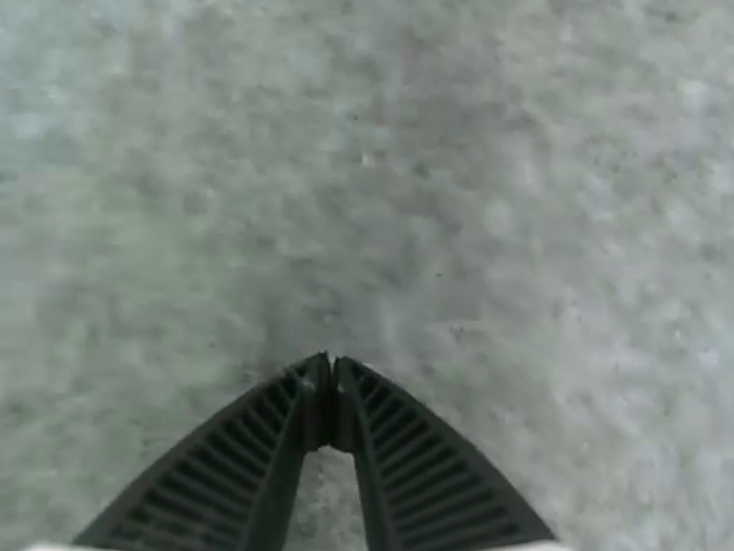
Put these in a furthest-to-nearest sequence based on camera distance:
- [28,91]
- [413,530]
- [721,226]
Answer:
1. [721,226]
2. [28,91]
3. [413,530]

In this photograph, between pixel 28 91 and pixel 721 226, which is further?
pixel 721 226

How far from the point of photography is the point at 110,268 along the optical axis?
0.129 m

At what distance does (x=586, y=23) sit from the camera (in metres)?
0.152

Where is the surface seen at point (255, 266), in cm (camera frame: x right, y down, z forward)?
(-2.5, -0.2, 13.4)

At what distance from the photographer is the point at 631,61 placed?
153mm

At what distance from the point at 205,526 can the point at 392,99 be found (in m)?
0.100

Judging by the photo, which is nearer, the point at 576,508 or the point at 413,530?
the point at 413,530

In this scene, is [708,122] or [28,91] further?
[708,122]

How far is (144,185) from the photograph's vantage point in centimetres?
13.1

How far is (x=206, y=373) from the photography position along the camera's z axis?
0.430 ft

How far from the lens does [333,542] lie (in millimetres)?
134

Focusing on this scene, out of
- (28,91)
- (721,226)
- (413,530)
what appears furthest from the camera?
(721,226)

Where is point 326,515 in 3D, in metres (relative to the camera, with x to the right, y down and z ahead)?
(-0.009, 0.054, 0.134)

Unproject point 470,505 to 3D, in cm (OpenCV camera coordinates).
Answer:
(1.5, 3.4, 8.8)

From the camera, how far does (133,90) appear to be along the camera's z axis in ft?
0.434

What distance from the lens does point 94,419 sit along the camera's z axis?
127mm

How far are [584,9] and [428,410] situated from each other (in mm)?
111

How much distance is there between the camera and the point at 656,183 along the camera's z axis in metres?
0.153

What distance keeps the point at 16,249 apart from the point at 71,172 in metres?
0.020

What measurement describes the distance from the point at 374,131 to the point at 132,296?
0.216 ft

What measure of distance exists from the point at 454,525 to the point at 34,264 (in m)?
0.100
